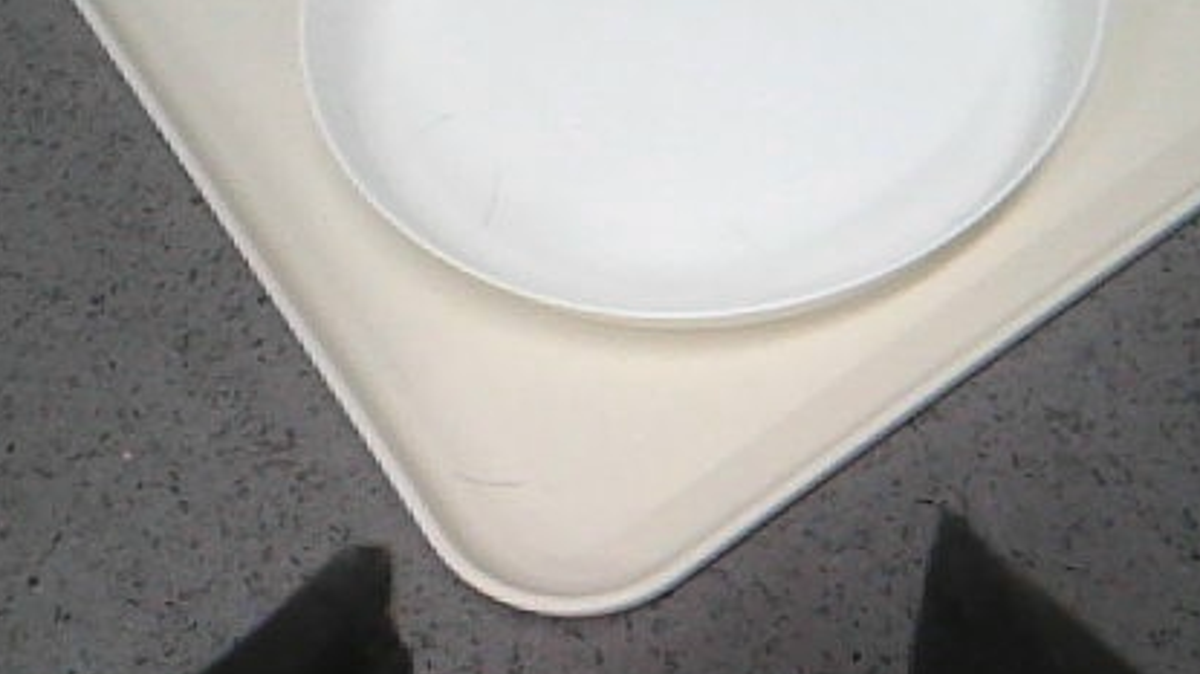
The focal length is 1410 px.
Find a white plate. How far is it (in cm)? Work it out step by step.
Position in the image: (704, 4)
Opposite edges: (305, 10), (1103, 10)
Size in pixels = 1103 − 305 = 798 px
Actual size ≈ 18.1 cm
Depth = focal length × actual size / size in pixels = 1410 × 18.1 / 798 = 32.0 cm
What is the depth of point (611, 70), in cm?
33.3
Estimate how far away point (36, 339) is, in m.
0.317
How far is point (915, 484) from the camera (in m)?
0.279
